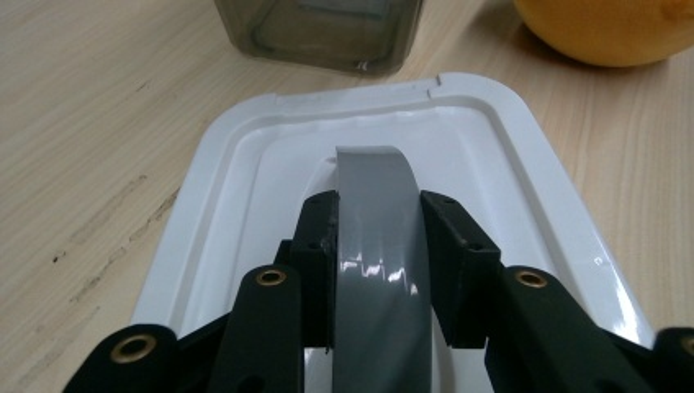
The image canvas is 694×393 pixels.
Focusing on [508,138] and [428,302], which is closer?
[428,302]

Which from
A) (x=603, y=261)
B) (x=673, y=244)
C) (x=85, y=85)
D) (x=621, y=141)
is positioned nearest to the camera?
(x=603, y=261)

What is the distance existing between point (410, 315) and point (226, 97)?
0.190m

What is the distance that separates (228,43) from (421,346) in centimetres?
25.0

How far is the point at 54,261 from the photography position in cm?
16.3

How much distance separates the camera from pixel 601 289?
5.53 inches

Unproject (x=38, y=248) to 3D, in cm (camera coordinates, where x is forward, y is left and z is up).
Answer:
(16.7, 14.6, -2.4)

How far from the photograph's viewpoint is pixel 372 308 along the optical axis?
8.4 centimetres

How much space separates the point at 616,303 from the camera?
137 mm

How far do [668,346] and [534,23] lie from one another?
0.756 ft

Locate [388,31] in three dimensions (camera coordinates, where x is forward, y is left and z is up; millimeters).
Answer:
(207, -24, 96)

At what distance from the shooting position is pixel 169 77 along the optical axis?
0.777 ft

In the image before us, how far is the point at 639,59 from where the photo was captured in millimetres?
215

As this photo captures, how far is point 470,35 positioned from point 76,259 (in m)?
0.284

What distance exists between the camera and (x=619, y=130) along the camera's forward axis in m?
0.210

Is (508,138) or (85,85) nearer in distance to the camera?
(508,138)

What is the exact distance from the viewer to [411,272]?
89 mm

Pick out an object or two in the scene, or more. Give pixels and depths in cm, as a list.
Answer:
- lid (526, 156): 17.9 cm
- grey strip (377, 246): 9.2 cm
